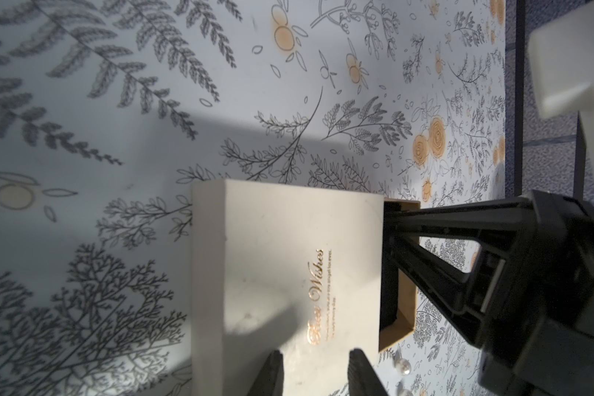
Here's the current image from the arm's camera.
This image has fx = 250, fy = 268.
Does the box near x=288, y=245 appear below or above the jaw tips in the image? The box near x=288, y=245 appears above the jaw tips in the image.
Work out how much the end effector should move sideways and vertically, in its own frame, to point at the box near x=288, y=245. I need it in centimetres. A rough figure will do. 1 centimetre to the left, 4 centimetres up.
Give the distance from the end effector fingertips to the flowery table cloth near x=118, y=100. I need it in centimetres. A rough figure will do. Roughly 11 centimetres.
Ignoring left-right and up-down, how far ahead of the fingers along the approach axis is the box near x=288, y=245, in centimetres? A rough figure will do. Roughly 2 centimetres.
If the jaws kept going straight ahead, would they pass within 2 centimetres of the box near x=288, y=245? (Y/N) N.
